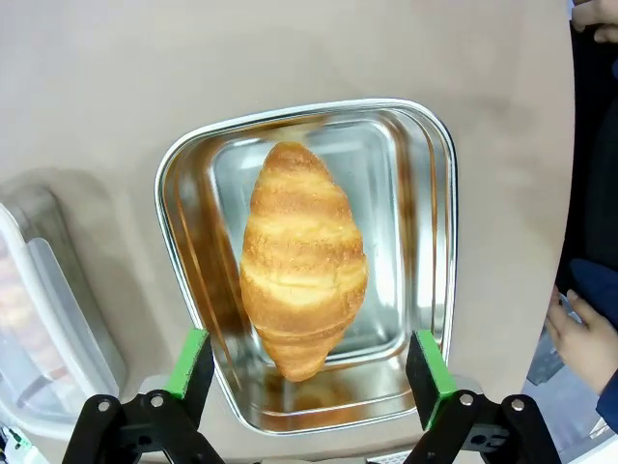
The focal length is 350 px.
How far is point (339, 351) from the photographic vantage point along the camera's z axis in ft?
0.779

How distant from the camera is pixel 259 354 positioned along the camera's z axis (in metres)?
0.231

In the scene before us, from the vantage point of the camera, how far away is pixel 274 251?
16.1cm

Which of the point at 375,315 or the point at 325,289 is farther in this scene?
the point at 375,315

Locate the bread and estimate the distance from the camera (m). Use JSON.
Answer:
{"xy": [301, 255], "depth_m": 0.160}

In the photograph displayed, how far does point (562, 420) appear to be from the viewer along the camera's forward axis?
173.4 cm

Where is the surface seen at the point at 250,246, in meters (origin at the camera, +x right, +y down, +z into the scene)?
(-0.028, 0.004, 0.168)

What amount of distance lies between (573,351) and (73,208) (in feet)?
1.672

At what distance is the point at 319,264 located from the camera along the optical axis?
0.161 m

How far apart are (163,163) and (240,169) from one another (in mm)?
62

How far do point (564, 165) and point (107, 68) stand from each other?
0.986 feet

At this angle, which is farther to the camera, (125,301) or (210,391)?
(210,391)

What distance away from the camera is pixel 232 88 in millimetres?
172

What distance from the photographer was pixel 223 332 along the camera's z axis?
18.4 cm

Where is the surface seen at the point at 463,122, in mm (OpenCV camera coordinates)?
(91, -68, 185)

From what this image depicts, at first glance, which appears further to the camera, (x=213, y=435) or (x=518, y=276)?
(x=213, y=435)

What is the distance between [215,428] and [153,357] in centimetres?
9.4

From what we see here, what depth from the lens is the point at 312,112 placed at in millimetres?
130
